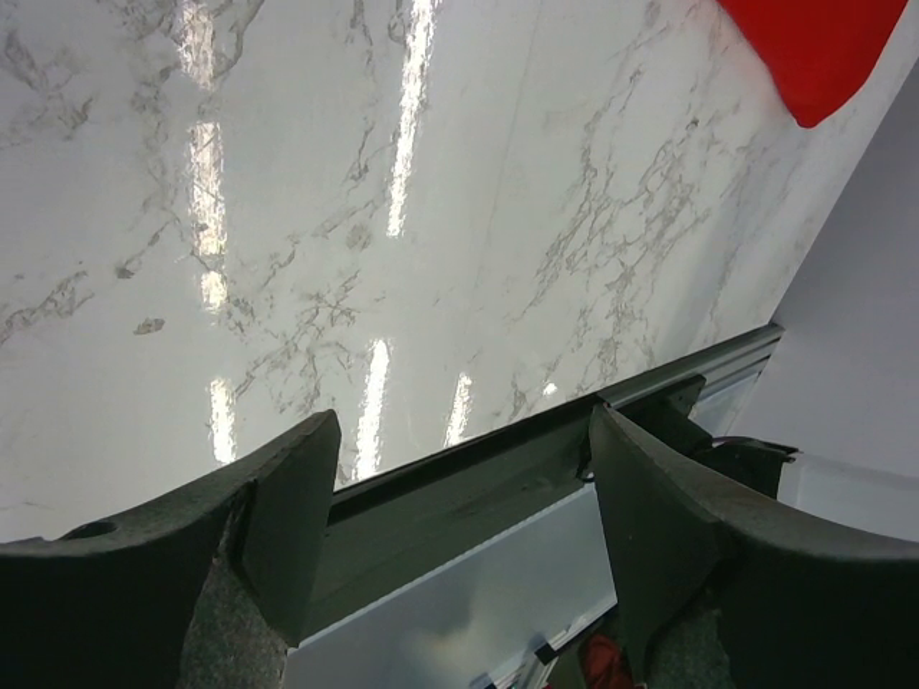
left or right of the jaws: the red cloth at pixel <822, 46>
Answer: right
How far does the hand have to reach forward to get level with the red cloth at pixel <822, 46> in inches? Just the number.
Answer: 12.9
